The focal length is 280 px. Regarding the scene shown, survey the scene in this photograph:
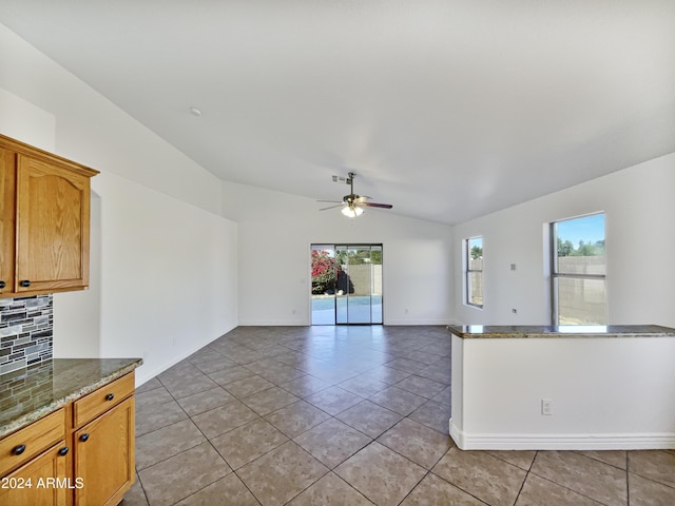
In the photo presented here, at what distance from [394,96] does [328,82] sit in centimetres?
52

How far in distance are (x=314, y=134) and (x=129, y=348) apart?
11.1 ft

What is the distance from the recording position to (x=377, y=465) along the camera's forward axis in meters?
2.17

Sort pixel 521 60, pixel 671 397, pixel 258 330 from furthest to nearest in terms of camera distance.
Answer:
pixel 258 330, pixel 671 397, pixel 521 60

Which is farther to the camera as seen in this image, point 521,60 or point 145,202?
point 145,202

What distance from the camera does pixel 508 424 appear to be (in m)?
2.34

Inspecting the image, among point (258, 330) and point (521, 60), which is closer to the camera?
point (521, 60)

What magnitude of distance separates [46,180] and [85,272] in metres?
0.66

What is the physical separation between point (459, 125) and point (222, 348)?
5.07 m

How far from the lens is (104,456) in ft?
5.39

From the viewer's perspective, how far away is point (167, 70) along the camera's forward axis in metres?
2.43

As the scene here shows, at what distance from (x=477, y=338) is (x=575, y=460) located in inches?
44.7

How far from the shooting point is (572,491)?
188 cm

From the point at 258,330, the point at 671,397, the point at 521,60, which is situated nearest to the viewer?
the point at 521,60

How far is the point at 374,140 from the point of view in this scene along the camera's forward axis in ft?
9.87

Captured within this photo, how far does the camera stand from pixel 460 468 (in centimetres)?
212

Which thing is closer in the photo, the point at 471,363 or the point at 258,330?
the point at 471,363

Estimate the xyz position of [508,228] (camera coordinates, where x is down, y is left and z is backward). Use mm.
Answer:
(-413, -2859, -4754)

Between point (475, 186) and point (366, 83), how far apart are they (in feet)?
8.14

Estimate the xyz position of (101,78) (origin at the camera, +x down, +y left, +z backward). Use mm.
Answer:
(-1694, 2288, -2766)

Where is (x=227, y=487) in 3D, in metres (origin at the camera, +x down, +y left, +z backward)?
(1.62, 0.76, -1.97)

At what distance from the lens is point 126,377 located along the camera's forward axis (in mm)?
1821

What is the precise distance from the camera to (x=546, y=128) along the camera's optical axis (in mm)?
2264
